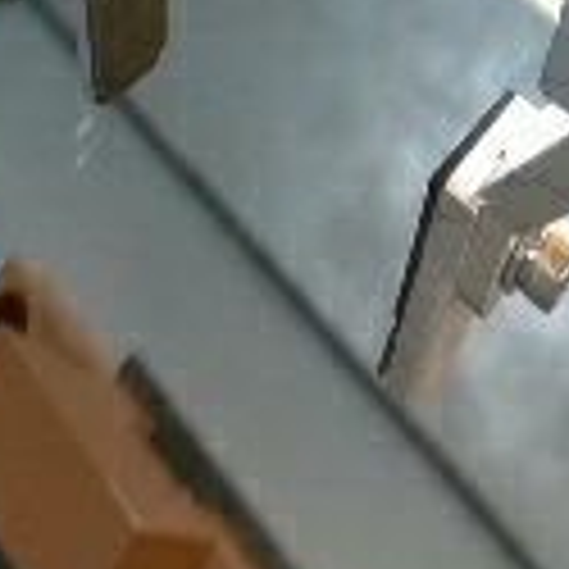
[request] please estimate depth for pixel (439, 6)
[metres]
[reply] about 0.46 metres
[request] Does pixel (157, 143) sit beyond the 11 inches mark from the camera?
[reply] yes
